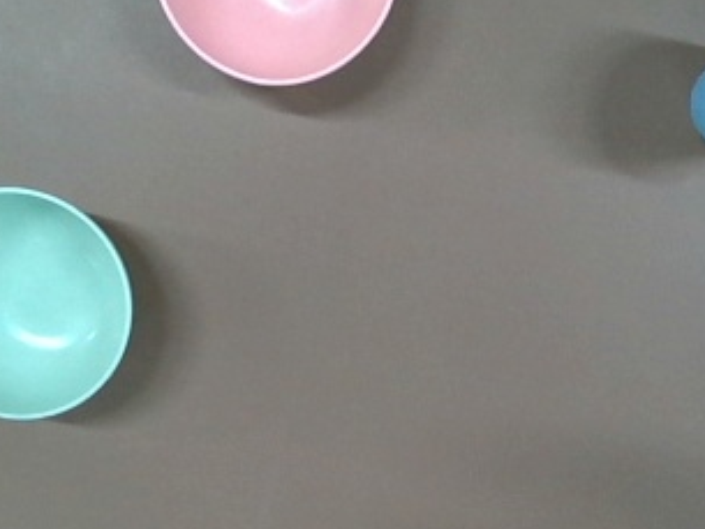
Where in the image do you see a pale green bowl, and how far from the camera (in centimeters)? (12, 301), 55.9 centimetres
